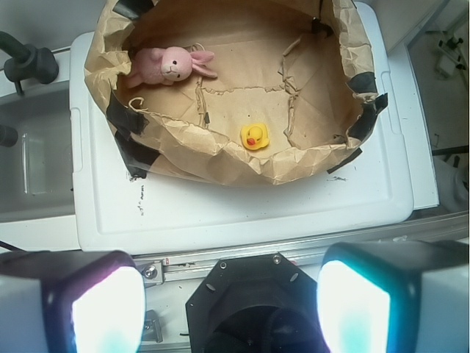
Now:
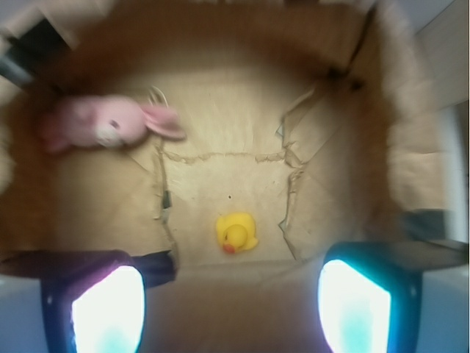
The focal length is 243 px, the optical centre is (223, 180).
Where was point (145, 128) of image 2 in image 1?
[192, 69]
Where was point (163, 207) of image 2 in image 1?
[205, 122]
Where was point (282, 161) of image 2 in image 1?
[283, 90]
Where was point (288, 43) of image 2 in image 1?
[282, 10]
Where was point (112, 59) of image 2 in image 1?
[168, 27]
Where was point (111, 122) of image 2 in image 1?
[173, 61]
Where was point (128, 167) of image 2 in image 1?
[179, 98]
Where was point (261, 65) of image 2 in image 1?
[265, 28]
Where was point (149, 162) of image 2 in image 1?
[194, 94]
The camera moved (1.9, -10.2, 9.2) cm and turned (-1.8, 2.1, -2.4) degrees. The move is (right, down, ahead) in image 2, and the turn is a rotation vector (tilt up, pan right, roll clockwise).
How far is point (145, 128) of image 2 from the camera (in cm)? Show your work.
Same point in image 1: (192, 69)
Lens distortion: small
With the camera's turn undone = (192, 69) rotated by (1.8, -2.1, 2.4) degrees = (187, 58)
Parallax in y = 58 - 128 = -70 px
Pixels from centre = 58 - 180 = -122 px
Depth = (focal length * move down - pixels from centre * move ahead) / parallax = (243 * (-10.2) - (-122) * 9.2) / (-70) = (-2478.6 - (-1122.4)) / (-70) = -1356.2 / (-70) = 19.4 cm
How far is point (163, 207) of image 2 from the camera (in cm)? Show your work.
Same point in image 1: (205, 122)
Lens distortion: small
With the camera's turn undone = (205, 122) rotated by (1.8, -2.1, 2.4) degrees = (198, 113)
Parallax in y = 113 - 207 = -94 px
Pixels from centre = 113 - 180 = -67 px
Depth = (focal length * move down - pixels from centre * move ahead) / parallax = (243 * (-10.2) - (-67) * 9.2) / (-94) = (-2478.6 - (-616.4)) / (-94) = -1862.2 / (-94) = 19.8 cm
